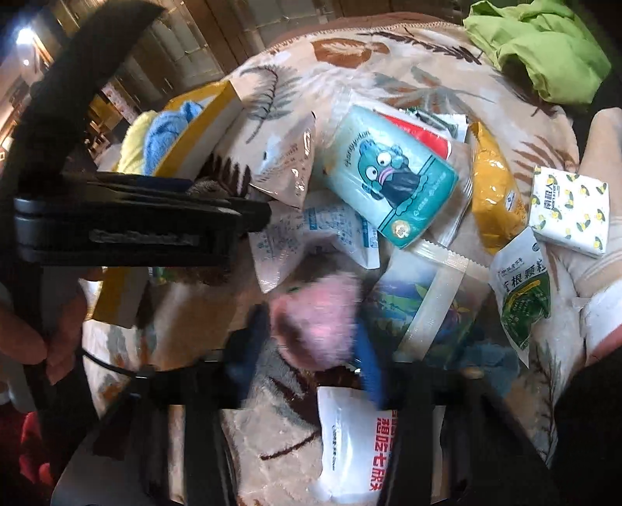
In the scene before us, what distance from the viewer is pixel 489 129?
0.520 ft

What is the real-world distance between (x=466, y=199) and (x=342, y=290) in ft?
0.32

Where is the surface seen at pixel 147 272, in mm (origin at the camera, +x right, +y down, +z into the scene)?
(-145, 16, 181)

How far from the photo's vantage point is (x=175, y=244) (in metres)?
0.07

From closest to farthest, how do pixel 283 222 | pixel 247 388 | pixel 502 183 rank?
pixel 247 388
pixel 502 183
pixel 283 222

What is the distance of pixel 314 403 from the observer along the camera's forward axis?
0.12 m

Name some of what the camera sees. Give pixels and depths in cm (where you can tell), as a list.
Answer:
- pink fluffy ball [319, 323]: 10.9 cm
- blue cloth [490, 366]
- teal cartoon tissue pack [393, 175]: 11.7 cm
- yellow pouch [494, 195]: 9.7 cm
- lemon-print pack [572, 210]

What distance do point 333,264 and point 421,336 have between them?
7.0cm

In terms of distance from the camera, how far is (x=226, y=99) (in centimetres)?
22.4

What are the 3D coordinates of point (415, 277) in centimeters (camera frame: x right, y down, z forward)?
(6.0, 1.3, 12.4)

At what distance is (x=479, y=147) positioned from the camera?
0.354 ft

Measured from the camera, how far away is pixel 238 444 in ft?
0.39

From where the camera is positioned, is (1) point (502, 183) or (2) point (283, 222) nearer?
(1) point (502, 183)

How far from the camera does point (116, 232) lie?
2.12 inches

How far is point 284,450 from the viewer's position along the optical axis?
0.11 meters

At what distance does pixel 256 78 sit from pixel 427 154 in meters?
0.32

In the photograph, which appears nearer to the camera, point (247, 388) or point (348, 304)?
point (247, 388)

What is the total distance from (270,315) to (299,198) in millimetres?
72
